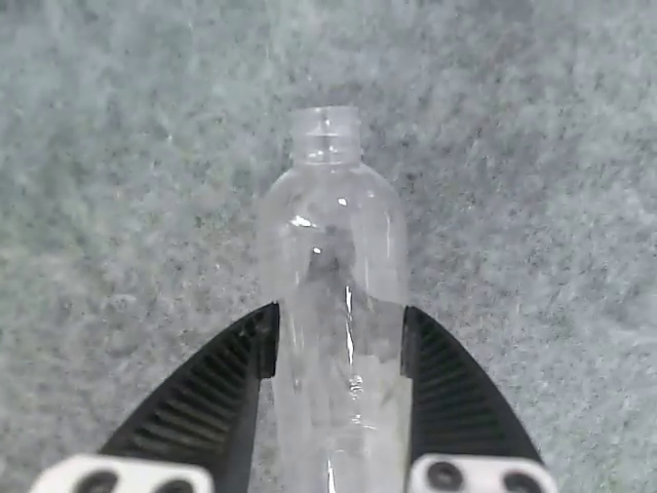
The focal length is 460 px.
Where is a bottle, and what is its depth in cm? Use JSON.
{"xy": [332, 223], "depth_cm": 13.7}
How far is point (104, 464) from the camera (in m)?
0.074
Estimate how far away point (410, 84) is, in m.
0.142
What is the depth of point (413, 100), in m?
0.143
